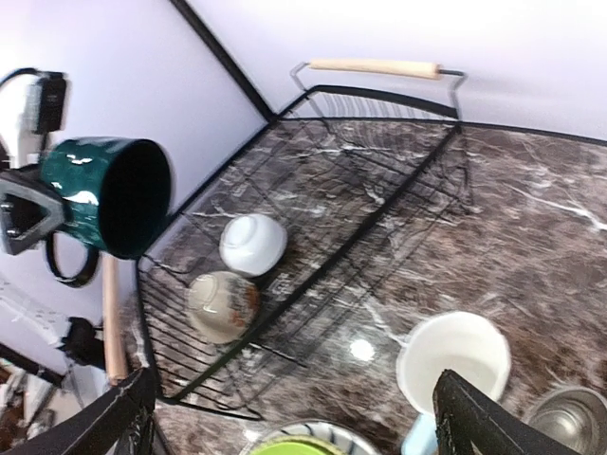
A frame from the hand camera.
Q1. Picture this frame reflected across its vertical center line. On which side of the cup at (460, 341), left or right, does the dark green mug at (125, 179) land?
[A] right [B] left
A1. [A] right

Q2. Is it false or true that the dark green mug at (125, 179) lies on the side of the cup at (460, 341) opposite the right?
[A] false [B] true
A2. [B] true

